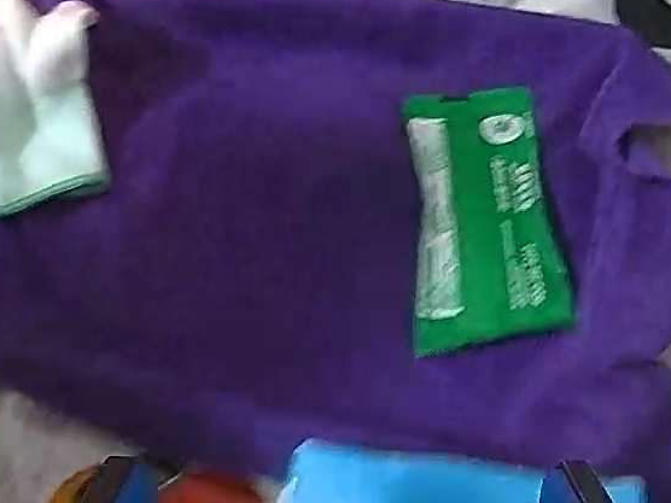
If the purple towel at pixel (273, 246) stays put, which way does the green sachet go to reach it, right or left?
Left.
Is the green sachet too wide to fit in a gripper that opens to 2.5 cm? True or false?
True.
